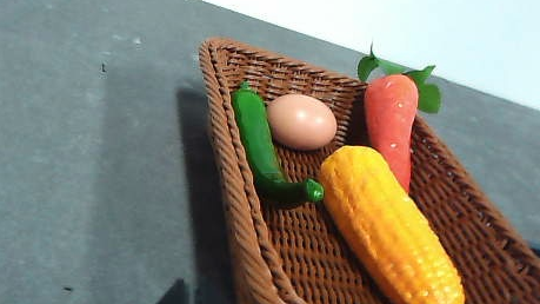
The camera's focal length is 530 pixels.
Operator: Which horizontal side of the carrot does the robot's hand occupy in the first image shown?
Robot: Left.
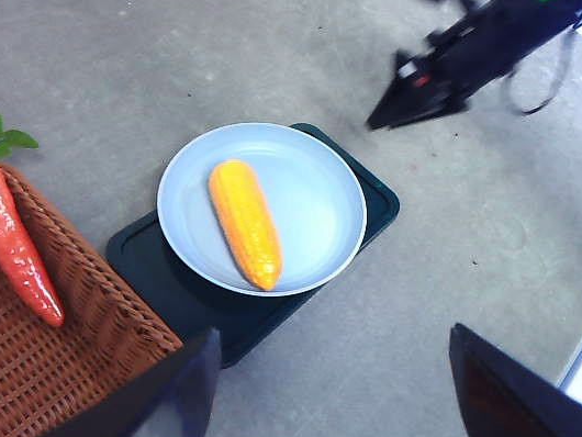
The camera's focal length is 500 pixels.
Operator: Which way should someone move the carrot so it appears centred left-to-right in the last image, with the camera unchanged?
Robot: Right.
